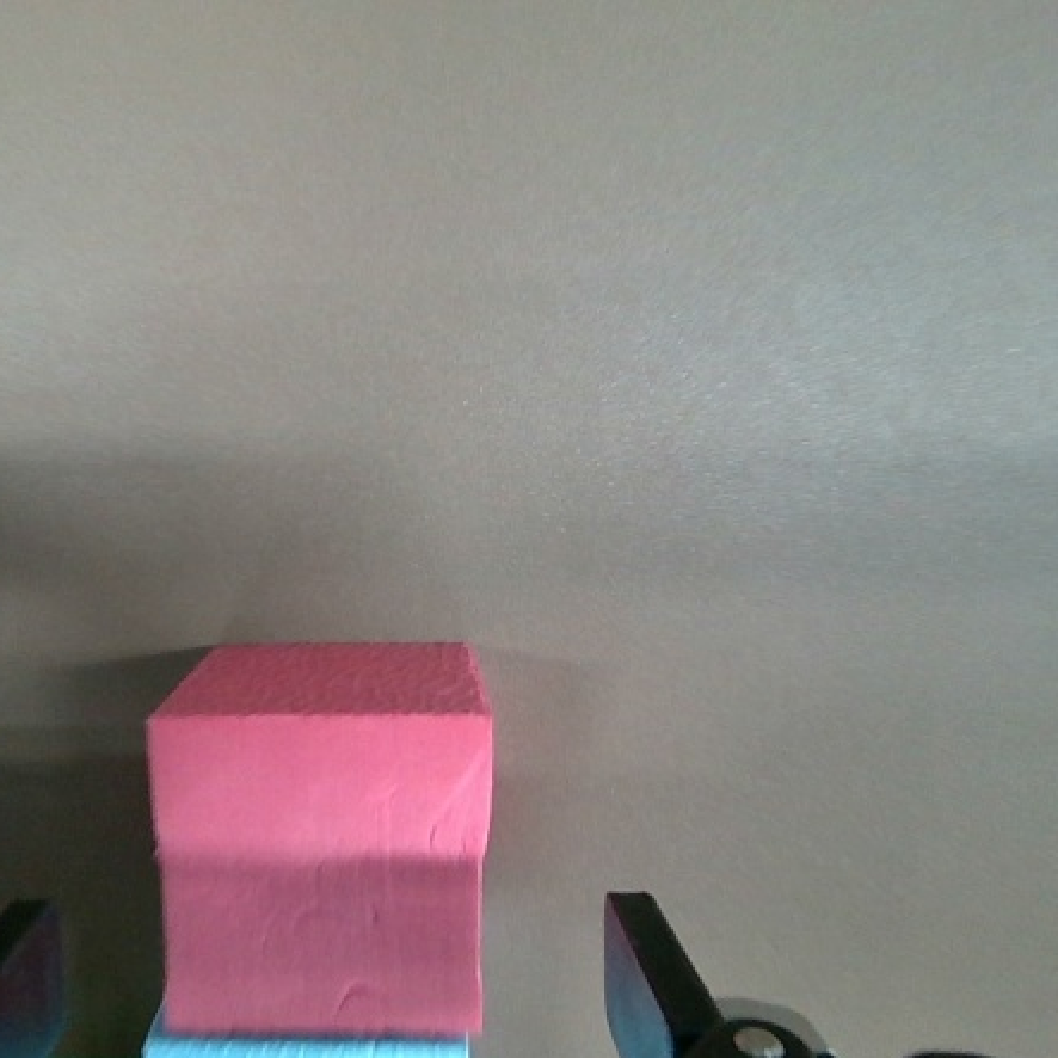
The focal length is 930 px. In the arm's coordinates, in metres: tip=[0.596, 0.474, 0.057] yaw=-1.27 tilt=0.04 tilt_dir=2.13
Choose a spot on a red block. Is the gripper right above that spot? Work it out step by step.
Red block: at (318, 822)
Going straight down, the gripper lands at: (334, 913)
Error right in the picture ≈ -0.001 m
Error up in the picture ≈ 0.020 m
Picture right, in the arm's axes = (cos(yaw), sin(yaw)) = (cos(-1.27), sin(-1.27)) = (0.296, -0.955)
Picture up, in the arm's axes = (-sin(yaw), cos(yaw)) = (0.955, 0.296)
Move = error right * picture right + error up * picture up = -0.001 * (0.296, -0.955) + 0.020 * (0.955, 0.296) = (0.019, 0.007) m
Target = tip + move = (0.596, 0.474) + (0.019, 0.007) = (0.615, 0.481) m
Distance to move = sqrt(0.019^2 + 0.007^2) = 0.02025 m
Lined up (within 0.02 m)? 0.02025 >= 0.02, so no
